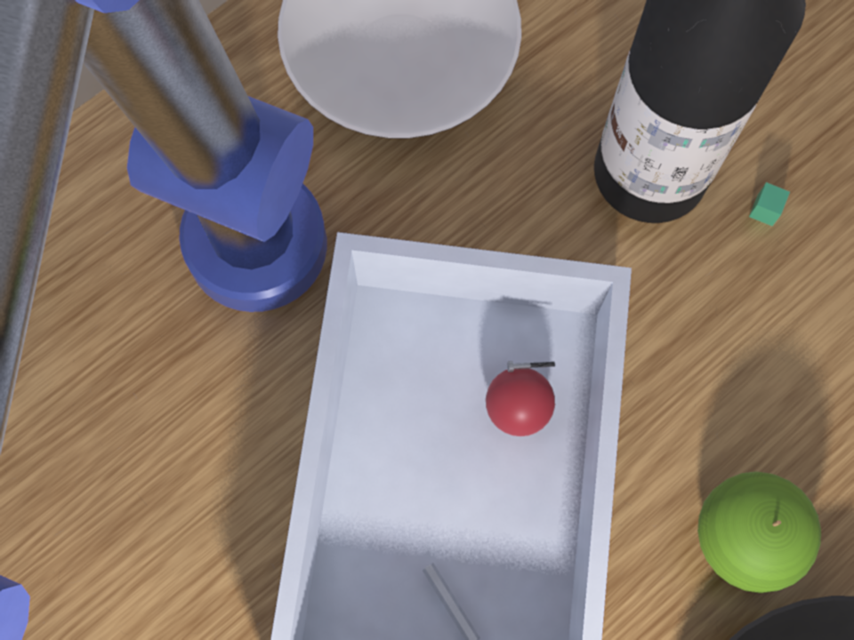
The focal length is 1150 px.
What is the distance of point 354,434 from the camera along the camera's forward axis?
81.4cm

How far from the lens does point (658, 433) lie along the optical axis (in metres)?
0.818

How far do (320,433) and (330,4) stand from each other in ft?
1.175

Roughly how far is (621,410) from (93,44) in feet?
1.557

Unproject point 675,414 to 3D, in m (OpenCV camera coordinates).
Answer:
(0.177, 0.068, 0.822)

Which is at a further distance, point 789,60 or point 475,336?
point 789,60

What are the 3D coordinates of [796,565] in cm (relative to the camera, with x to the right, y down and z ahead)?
(23.4, 15.6, 73.0)

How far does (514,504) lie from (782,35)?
0.355m

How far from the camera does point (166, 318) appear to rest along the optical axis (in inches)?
33.16

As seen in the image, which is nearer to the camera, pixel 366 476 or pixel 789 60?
pixel 366 476

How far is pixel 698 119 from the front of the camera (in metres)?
0.706

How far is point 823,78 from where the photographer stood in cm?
90.3

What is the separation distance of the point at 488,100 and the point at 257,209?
0.242 m

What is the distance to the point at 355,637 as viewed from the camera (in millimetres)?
772

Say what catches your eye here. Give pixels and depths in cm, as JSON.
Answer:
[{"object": "block", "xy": [769, 204], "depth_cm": 84.7}, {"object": "bolt", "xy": [528, 365], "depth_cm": 78.6}]

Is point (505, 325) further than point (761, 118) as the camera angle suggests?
No

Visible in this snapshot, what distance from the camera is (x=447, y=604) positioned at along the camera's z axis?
0.772 metres

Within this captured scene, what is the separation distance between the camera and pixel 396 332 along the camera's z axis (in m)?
0.836
